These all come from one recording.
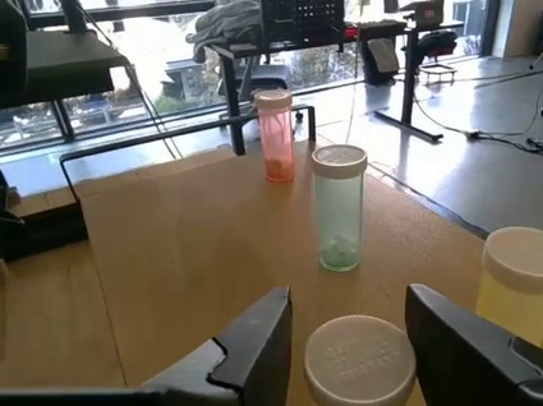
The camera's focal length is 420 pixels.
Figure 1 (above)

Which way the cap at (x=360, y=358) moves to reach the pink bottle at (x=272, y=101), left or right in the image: left.
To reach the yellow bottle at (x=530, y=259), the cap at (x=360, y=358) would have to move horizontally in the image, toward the right.
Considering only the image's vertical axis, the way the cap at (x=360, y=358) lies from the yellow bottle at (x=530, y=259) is down.
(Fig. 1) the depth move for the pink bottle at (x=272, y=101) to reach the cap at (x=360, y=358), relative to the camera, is closer
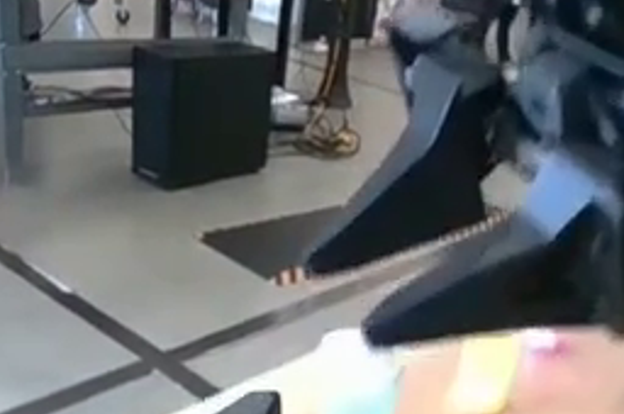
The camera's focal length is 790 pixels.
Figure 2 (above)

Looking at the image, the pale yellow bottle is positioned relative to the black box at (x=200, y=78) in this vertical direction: down.
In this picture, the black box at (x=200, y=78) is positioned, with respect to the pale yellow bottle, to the left.
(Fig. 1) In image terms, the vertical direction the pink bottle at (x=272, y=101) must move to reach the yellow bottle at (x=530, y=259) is down.
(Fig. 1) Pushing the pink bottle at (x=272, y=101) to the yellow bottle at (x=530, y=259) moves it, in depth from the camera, closer
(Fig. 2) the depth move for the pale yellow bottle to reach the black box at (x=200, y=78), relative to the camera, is farther
